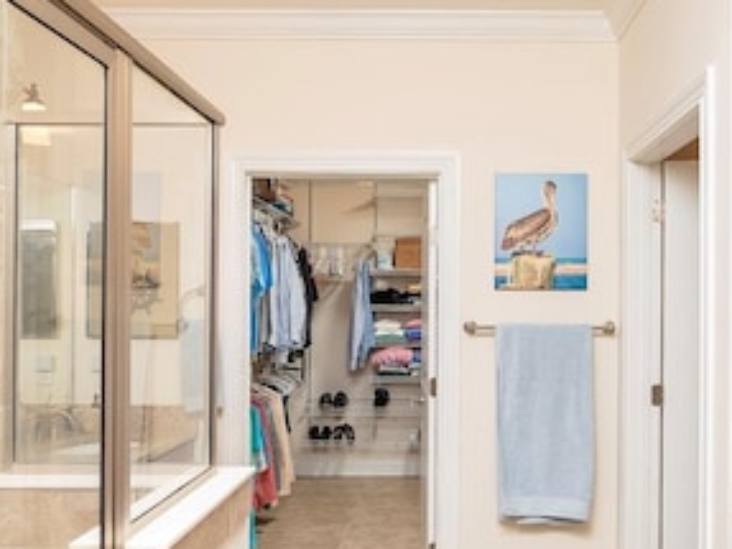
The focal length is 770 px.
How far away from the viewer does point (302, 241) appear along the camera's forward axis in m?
6.76

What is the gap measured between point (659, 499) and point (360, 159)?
1885 millimetres

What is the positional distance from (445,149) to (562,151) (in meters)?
0.51

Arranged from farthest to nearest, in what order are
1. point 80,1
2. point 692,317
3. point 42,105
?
point 692,317 > point 42,105 > point 80,1

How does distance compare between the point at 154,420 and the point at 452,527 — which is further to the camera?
the point at 452,527

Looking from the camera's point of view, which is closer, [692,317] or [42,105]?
[42,105]

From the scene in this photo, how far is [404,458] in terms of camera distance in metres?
6.71

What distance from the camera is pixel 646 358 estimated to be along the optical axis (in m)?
3.09

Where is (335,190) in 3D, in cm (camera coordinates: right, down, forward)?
(-24, -70, 673)

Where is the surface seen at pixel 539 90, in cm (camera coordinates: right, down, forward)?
(76, -79, 337)

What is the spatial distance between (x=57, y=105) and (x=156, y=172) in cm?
43

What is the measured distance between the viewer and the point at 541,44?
133 inches

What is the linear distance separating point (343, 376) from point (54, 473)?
5.34 meters

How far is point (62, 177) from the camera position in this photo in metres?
1.61

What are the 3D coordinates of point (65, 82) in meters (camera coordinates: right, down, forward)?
(-0.56, -0.35, 1.53)

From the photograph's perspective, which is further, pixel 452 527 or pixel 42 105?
pixel 452 527

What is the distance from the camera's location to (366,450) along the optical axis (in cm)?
674

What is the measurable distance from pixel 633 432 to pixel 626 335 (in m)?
0.40

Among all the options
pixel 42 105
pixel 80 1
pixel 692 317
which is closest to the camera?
pixel 80 1

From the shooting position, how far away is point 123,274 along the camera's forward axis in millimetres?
1516

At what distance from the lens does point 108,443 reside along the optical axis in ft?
4.69

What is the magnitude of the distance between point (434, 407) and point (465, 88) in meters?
1.39

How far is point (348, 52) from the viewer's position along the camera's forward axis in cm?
344
